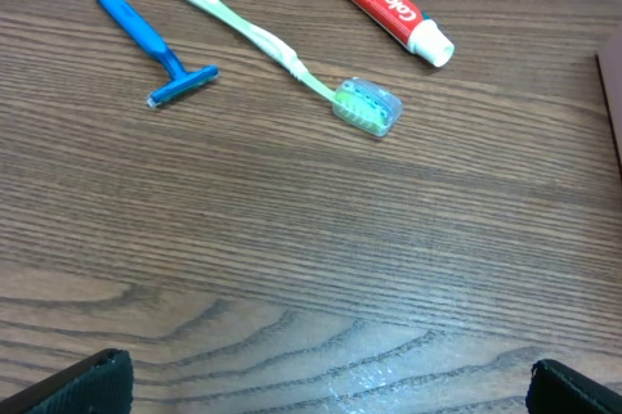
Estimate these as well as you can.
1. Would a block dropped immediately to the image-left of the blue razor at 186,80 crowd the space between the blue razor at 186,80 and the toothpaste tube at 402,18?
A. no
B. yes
A
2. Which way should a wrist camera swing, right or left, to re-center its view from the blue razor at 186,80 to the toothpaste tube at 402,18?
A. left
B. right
B
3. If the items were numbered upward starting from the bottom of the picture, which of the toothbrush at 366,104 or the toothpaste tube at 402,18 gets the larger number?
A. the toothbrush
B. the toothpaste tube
B
